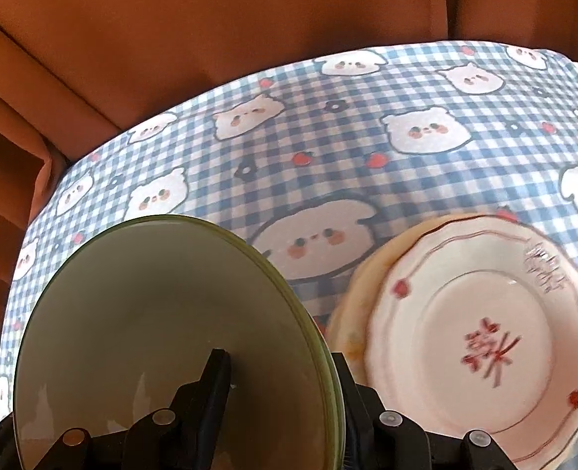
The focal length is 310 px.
the spot at column 313, row 58 vs the spot at column 252, row 462 farther: the spot at column 313, row 58
the spot at column 454, row 295 vs the spot at column 24, row 304 farther: the spot at column 24, row 304
the spot at column 462, row 91 vs the spot at column 75, row 136 farther: the spot at column 75, row 136
